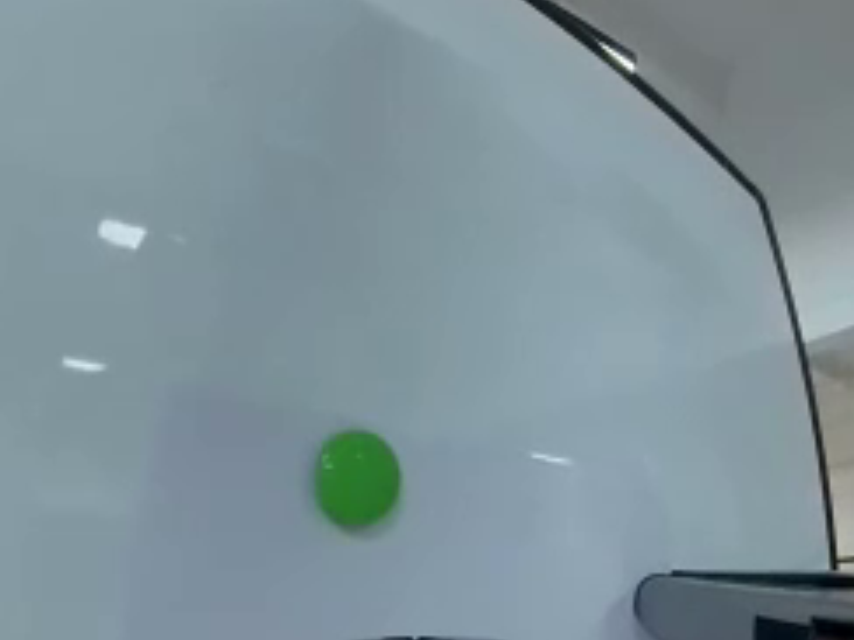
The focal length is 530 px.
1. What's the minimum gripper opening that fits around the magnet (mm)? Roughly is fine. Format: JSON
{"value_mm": 30}
